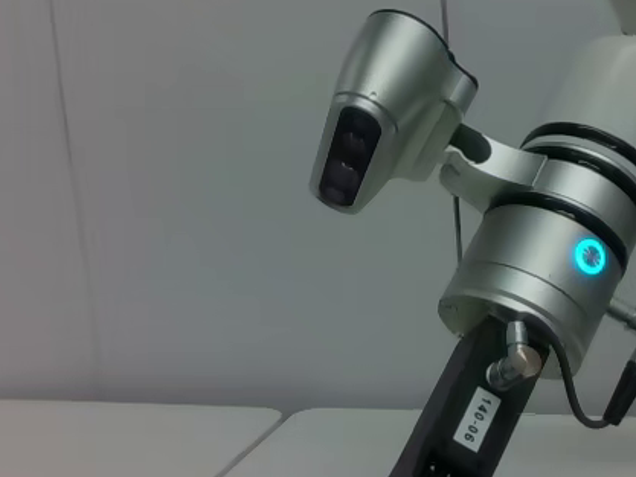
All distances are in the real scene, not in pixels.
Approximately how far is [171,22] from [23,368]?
15.18 inches

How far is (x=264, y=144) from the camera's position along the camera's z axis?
0.828 m

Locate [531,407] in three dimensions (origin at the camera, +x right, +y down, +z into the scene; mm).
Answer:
(183, 145, 795)

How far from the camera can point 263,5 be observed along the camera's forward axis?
2.638 feet

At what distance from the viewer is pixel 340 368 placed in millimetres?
846

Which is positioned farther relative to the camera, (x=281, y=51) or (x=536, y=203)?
(x=281, y=51)

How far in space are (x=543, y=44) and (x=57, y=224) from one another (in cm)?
48.5

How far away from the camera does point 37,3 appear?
0.871m

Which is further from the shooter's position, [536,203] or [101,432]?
[101,432]

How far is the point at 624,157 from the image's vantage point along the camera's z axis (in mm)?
412

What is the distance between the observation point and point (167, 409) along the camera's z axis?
0.872 meters

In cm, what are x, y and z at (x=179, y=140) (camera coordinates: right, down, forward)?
(-12.7, -8.9, 85.3)

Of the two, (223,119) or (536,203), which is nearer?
(536,203)

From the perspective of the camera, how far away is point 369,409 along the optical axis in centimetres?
83.9

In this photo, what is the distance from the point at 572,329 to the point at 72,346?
653 mm

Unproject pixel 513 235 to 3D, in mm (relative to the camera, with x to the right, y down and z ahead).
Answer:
(85, -1, 405)

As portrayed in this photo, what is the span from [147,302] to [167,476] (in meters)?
0.226

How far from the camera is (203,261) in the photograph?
2.850ft

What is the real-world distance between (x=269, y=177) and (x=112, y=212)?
0.165 metres

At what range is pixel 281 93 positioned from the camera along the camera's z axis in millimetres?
814

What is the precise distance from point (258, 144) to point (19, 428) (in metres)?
0.340
